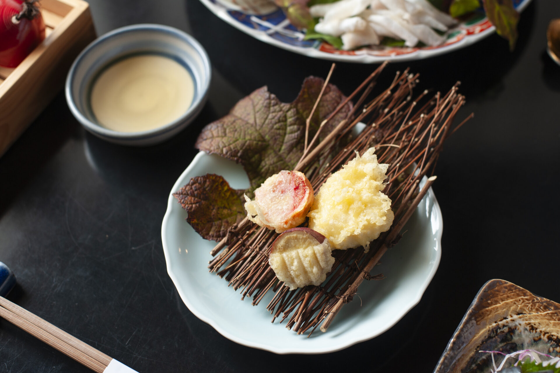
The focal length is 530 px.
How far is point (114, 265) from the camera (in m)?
0.376
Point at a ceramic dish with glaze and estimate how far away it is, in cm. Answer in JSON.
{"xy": [257, 320], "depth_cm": 32.8}
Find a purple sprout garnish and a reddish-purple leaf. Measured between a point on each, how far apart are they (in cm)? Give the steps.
Purple sprout garnish: pixel (519, 357), depth ~ 30.6 cm
Reddish-purple leaf: pixel (271, 129), depth ~ 37.7 cm
Difference across the image ~ 20.1 cm
Depth difference = 37.7 - 30.6 = 7.1 cm
Distance = sqrt(difference across the image**2 + depth difference**2) = sqrt(20.1**2 + 7.1**2) = 21.3 cm
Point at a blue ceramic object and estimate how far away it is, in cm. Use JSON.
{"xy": [132, 48], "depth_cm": 43.8}
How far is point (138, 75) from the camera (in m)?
0.436
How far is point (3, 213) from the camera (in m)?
0.393
